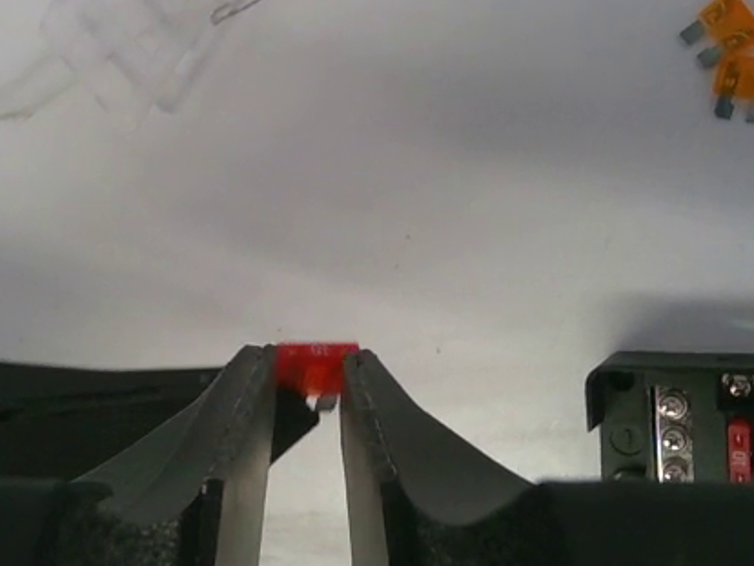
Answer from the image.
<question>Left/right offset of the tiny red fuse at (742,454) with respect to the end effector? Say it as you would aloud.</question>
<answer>five inches right</answer>
